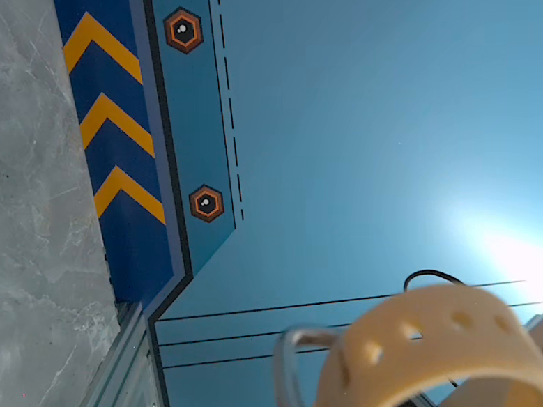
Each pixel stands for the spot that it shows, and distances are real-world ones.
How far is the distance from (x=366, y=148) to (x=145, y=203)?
0.295 meters

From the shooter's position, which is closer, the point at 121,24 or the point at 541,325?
the point at 541,325

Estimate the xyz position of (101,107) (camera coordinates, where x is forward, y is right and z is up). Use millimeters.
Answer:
(594, -201, 106)

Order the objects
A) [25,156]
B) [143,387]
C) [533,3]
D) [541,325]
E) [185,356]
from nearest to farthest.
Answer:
[541,325] < [25,156] < [533,3] < [143,387] < [185,356]

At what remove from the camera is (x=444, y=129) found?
598 mm

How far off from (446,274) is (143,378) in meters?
0.440

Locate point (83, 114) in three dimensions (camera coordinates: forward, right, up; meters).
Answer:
(0.596, -0.222, 0.098)

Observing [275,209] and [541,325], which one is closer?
[541,325]

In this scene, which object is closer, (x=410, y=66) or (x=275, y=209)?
(x=410, y=66)

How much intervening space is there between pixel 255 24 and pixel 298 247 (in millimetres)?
268

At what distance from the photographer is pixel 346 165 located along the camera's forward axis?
611 millimetres

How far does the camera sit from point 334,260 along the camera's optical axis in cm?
64.6

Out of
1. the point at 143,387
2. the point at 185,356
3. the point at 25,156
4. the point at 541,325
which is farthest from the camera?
the point at 185,356

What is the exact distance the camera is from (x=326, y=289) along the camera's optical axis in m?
0.657

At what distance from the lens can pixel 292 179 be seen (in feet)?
2.025

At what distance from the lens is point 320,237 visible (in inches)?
25.09

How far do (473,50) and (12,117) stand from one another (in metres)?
0.501

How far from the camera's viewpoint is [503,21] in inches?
22.23

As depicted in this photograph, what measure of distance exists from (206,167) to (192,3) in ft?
0.588

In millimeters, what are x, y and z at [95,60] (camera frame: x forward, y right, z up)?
(581, -201, 155)

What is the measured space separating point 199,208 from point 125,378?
21.5 centimetres

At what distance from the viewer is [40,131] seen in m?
0.427

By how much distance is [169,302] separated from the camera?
0.661 m
